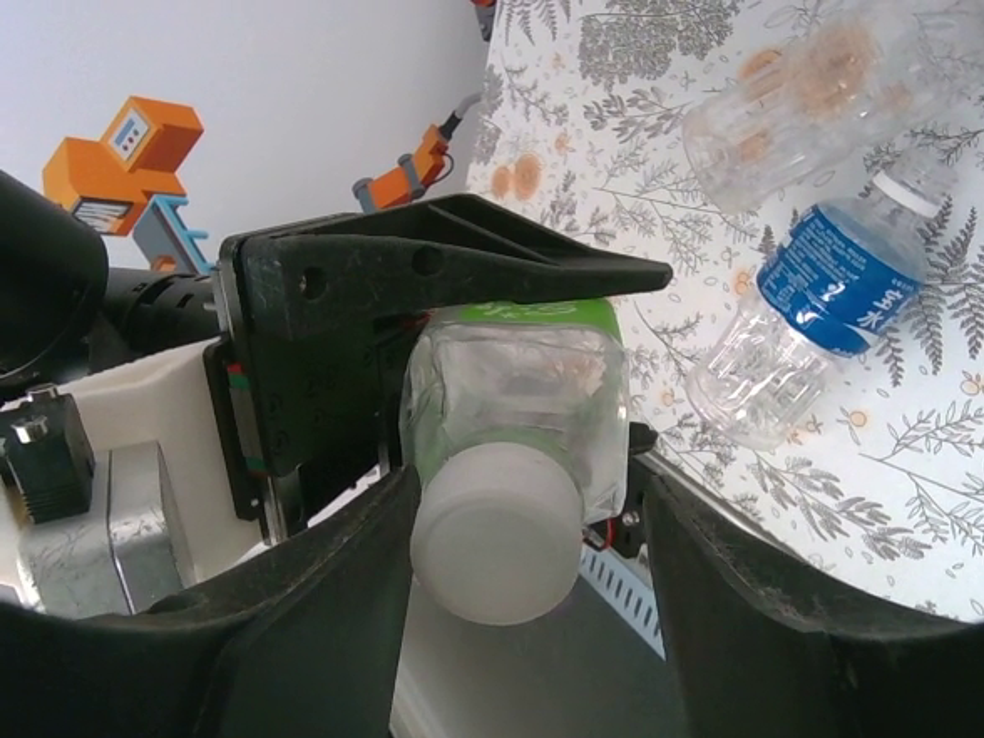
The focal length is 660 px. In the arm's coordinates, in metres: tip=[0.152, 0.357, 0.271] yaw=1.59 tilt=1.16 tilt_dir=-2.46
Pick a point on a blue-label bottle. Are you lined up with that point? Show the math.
Blue-label bottle: pixel (829, 293)
Going straight down, the gripper lands at: (605, 474)
Gap right in the picture ~ -0.048 m, after correcting for the viewing angle (in raw pixels, the point is right of the landing spot)
Gap up in the picture ~ 0.058 m
Picture right, in the arm's axes = (cos(yaw), sin(yaw)) = (cos(1.59), sin(1.59)) = (-0.019, 1.000)
Picture up, in the arm's axes = (-sin(yaw), cos(yaw)) = (-1.000, -0.019)
Move = gap right * picture right + gap up * picture up = -0.048 * (-0.019, 1.000) + 0.058 * (-1.000, -0.019) = (-0.057, -0.049) m
New position = tip + move = (0.152, 0.357) + (-0.057, -0.049) = (0.095, 0.308) m
Length of the move = sqrt((-0.057)**2 + (-0.049)**2) = 0.075 m
Lined up (within 0.02 m)? 0.075 >= 0.02, so no
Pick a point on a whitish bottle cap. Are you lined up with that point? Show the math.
Whitish bottle cap: pixel (497, 543)
Going straight down, the gripper lands at: (605, 474)
Gap right in the picture ~ 0.025 m, after correcting for the viewing angle (in raw pixels, the point is left of the landing spot)
Gap up in the picture ~ -0.004 m
Picture right, in the arm's axes = (cos(yaw), sin(yaw)) = (cos(1.59), sin(1.59)) = (-0.019, 1.000)
Picture up, in the arm's axes = (-sin(yaw), cos(yaw)) = (-1.000, -0.019)
Move = gap right * picture right + gap up * picture up = 0.025 * (-0.019, 1.000) + (-0.004) * (-1.000, -0.019) = (0.004, 0.025) m
New position = tip + move = (0.152, 0.357) + (0.004, 0.025) = (0.156, 0.382) m
Length of the move = sqrt(0.004**2 + 0.025**2) = 0.025 m
Lined up (within 0.02 m)? 0.025 >= 0.02, so no
